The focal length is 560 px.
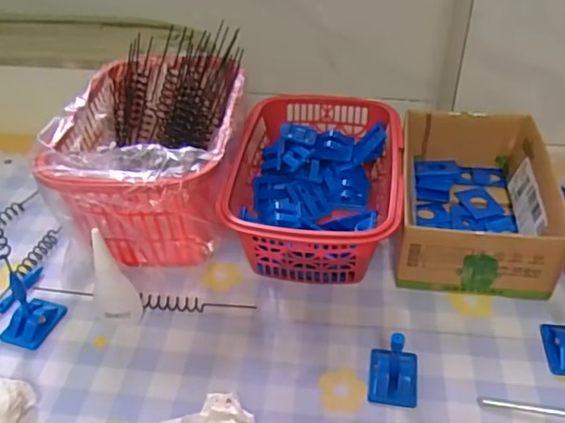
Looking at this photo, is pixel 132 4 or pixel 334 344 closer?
pixel 334 344

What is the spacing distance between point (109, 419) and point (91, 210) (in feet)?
0.532

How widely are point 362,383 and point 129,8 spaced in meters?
0.532

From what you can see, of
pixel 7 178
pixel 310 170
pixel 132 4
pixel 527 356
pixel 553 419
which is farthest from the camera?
pixel 132 4

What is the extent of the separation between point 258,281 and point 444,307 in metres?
0.157

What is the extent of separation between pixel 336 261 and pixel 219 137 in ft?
0.455

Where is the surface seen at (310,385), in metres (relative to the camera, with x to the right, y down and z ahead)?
(0.020, 0.127, 0.405)

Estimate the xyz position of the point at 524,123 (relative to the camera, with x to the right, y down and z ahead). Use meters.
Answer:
(0.237, -0.086, 0.544)

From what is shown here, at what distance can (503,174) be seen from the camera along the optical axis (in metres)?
0.568

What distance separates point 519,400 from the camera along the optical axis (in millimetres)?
391

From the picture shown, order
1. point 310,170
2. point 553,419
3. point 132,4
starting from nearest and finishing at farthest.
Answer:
point 553,419 < point 310,170 < point 132,4

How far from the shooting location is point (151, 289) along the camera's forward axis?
473 millimetres

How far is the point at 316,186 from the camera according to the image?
21.66 inches

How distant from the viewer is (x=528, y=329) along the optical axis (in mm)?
436

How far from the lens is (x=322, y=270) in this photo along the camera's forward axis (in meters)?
0.456

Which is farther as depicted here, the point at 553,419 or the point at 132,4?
the point at 132,4

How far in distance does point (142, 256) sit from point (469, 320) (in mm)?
278

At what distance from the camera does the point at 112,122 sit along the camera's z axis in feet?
1.806

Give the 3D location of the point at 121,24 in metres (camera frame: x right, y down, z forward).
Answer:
(-0.194, -0.226, 0.670)

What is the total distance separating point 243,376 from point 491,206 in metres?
0.292

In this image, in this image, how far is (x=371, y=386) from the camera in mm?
399

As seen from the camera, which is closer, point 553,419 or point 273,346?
point 553,419

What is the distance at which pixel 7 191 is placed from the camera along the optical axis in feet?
1.951
